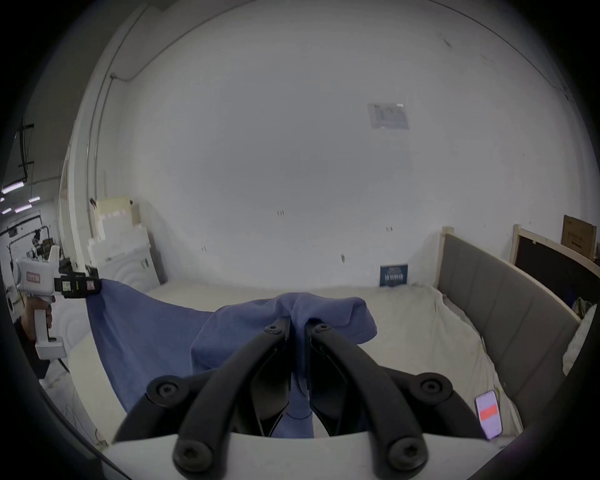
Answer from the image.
The depth of point column 256, row 107 is 870 mm.
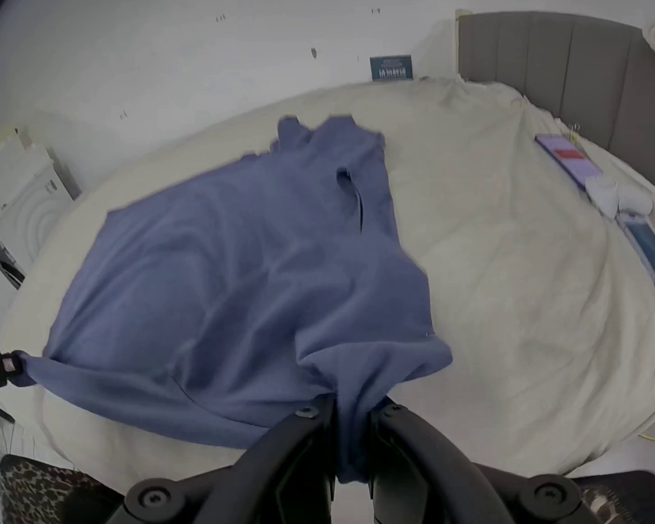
The depth of point column 195, row 191 is 403 mm.
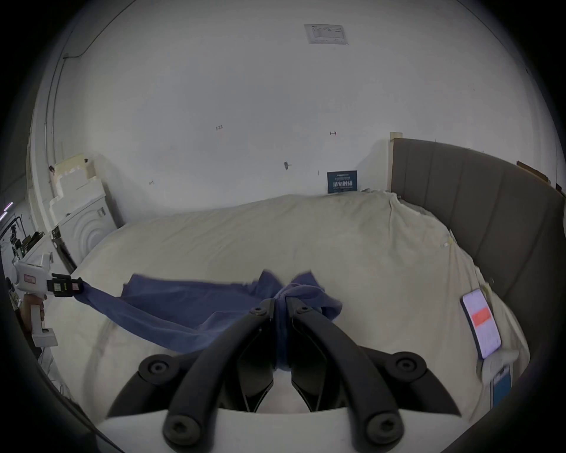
The depth of point column 280, row 224 is 638 mm.
